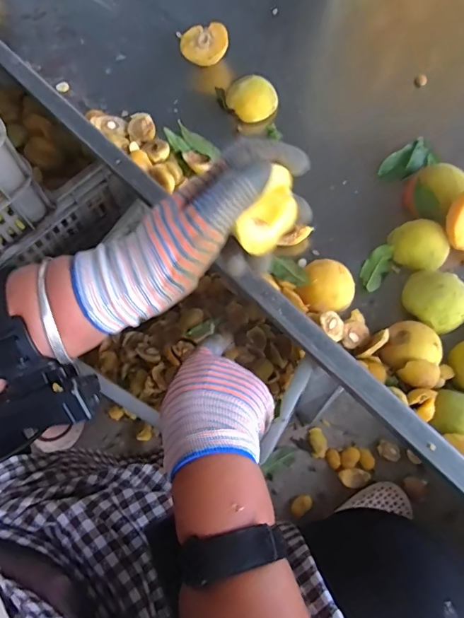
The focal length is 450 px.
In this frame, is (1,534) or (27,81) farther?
(27,81)

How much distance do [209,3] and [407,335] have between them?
571mm

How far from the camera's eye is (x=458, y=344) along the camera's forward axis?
1.402 feet

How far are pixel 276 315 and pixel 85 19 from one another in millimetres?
559

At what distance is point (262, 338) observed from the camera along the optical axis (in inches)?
24.80

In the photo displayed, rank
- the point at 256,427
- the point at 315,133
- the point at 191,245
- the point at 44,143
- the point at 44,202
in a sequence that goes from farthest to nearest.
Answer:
the point at 315,133 → the point at 44,143 → the point at 44,202 → the point at 256,427 → the point at 191,245

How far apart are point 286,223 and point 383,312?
0.180m

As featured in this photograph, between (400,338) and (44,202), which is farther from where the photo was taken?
(44,202)

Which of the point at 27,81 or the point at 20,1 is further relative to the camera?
the point at 20,1

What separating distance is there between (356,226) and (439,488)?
1.643 feet

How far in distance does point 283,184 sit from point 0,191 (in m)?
0.423

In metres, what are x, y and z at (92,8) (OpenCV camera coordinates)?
(-0.208, -0.447, 0.668)

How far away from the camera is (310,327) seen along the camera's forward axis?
0.393 meters

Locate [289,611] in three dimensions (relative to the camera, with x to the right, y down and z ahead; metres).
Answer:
(0.035, 0.184, 0.273)

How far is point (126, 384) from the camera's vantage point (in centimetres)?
62.9

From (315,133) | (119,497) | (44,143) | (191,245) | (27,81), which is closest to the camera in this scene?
(191,245)

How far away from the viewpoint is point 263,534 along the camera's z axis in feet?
0.922

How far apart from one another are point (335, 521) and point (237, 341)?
281mm

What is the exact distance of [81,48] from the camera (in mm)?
634

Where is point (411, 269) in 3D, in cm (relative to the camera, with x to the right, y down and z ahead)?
(18.4, -4.1, 46.2)

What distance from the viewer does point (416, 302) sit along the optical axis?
435mm

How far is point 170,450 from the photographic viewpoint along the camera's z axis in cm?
32.0

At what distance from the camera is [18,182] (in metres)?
0.587
